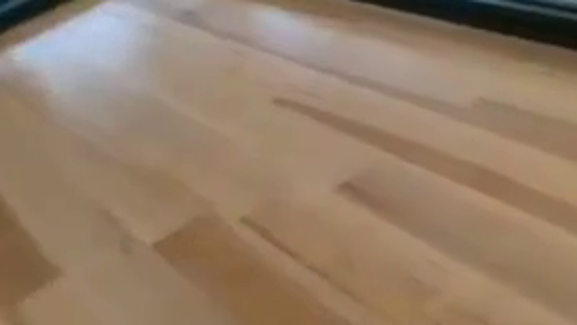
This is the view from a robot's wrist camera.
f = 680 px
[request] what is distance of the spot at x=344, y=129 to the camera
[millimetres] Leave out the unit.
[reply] 416
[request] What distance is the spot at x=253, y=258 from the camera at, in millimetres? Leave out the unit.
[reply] 333
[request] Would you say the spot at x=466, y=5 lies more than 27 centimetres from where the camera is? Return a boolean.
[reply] True
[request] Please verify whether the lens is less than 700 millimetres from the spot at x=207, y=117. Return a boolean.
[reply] True
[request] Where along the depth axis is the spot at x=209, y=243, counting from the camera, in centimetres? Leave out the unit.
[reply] 35.0
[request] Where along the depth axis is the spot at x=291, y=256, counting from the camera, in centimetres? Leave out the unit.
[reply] 32.8
